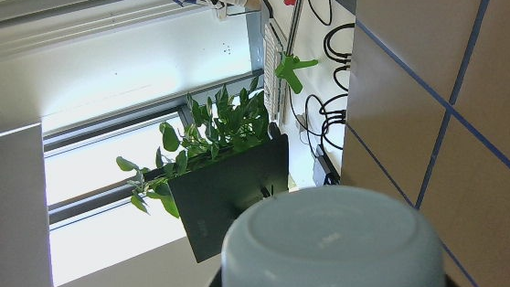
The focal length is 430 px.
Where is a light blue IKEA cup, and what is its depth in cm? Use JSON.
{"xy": [340, 262], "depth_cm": 9.7}
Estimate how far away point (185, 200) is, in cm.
107.1
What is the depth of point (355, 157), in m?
0.893
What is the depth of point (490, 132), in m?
0.505
